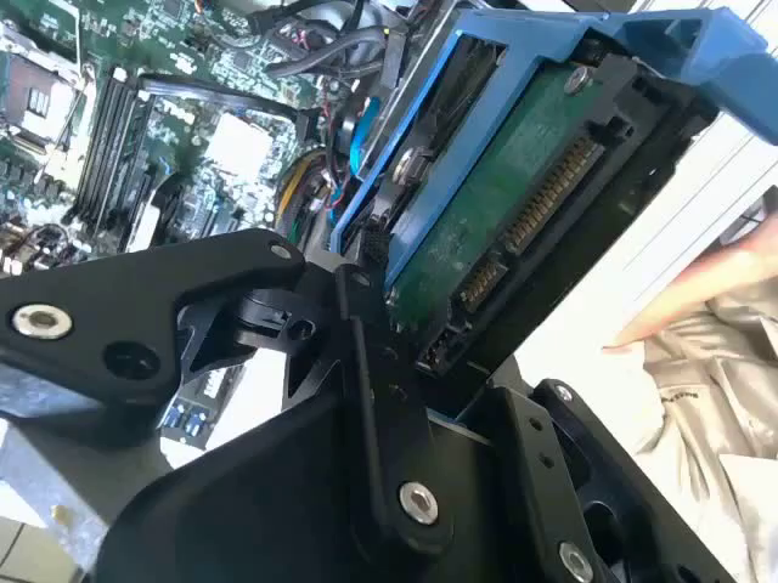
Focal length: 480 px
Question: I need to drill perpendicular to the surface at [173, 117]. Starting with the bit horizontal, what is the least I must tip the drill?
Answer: 87°

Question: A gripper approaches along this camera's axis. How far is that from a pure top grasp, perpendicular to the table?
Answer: 34°

